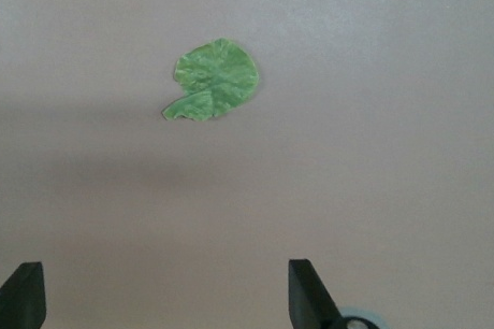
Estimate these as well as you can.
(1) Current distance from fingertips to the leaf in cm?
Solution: about 44.8 cm
